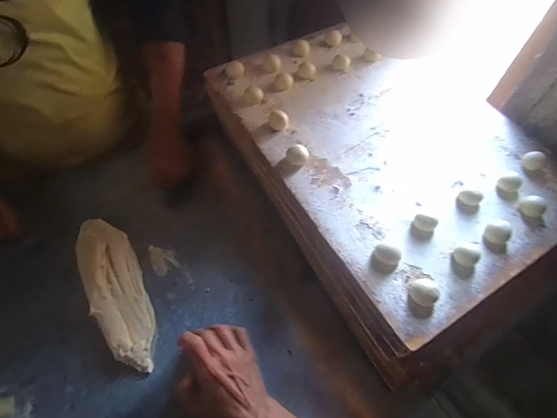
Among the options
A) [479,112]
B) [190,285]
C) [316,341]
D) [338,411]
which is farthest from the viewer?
[479,112]

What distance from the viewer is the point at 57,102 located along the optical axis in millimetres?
553

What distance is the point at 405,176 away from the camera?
0.49m

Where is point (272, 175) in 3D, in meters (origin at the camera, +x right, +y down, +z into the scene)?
(-0.008, -0.054, 0.514)

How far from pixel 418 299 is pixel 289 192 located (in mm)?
230

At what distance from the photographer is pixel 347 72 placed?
638 millimetres

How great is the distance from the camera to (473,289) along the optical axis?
394mm

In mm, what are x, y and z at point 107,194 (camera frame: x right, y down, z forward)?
(-306, -27, 582)

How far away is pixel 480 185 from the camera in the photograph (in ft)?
1.58

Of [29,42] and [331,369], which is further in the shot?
[29,42]

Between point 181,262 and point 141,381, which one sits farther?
point 181,262

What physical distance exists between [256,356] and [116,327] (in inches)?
7.94

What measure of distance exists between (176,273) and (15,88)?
0.39 meters

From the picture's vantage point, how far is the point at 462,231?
44.1 cm

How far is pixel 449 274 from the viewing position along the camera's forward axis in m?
0.41

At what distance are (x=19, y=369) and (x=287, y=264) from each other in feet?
1.31

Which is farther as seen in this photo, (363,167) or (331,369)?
(363,167)

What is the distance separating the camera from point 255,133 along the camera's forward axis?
547 millimetres

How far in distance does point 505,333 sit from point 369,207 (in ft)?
2.32

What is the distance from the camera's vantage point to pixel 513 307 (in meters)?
0.83

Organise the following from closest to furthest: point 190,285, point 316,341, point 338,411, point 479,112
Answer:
1. point 338,411
2. point 316,341
3. point 190,285
4. point 479,112

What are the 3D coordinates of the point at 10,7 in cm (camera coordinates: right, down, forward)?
(-35.9, -27.0, 43.9)

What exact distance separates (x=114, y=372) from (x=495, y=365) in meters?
1.01
